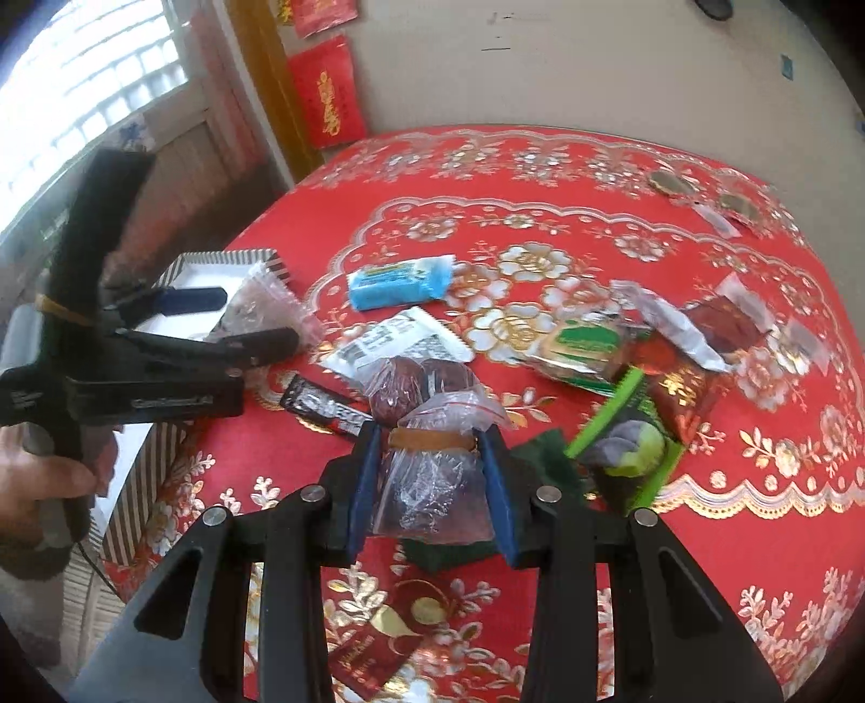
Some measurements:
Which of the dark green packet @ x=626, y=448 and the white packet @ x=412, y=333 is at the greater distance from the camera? It's the white packet.
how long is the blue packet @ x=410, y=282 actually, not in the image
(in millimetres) It comes to about 78 millimetres.
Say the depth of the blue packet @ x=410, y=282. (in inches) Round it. Roughly 9 inches from the viewpoint.
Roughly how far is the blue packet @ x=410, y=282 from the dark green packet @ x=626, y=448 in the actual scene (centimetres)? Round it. My estimate is 18 centimetres.
